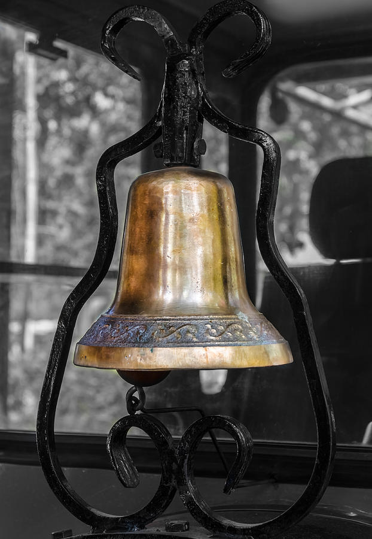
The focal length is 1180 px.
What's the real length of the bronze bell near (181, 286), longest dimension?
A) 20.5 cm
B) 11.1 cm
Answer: A)
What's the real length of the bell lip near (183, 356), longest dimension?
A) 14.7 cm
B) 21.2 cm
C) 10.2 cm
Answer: B)
